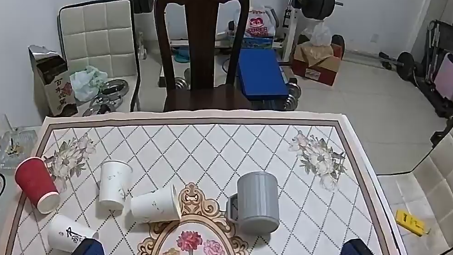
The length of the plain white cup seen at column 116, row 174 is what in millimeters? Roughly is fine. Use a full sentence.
Along its longest axis, the plain white cup seen at column 116, row 174 measures 103 millimetres.
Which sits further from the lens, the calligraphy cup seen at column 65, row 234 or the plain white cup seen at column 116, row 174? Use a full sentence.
Of the plain white cup seen at column 116, row 174 and the calligraphy cup seen at column 65, row 234, the one with the larger depth is the plain white cup.
